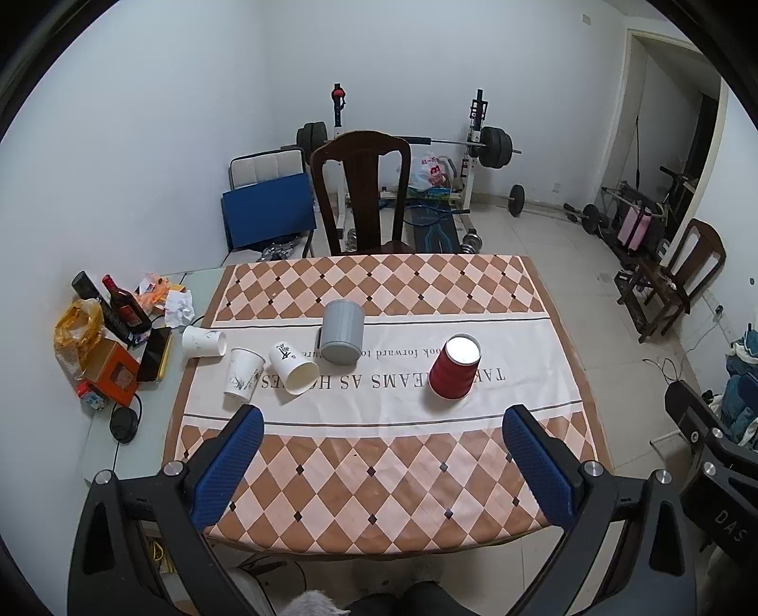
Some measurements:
How wide does the hand have to open to take the grey cup at pixel (341, 339)? 72 mm.
please estimate depth for the dark wooden chair 1015 mm.
Tell me which of the bench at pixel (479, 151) and the red cup at pixel (454, 367) is more distant from the lens. The bench.
Next: overall length of the grey cup at pixel (341, 339). 114 mm.
Which one is less deep in the scene, the grey cup at pixel (341, 339) or the checked tablecloth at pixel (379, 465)? The checked tablecloth.
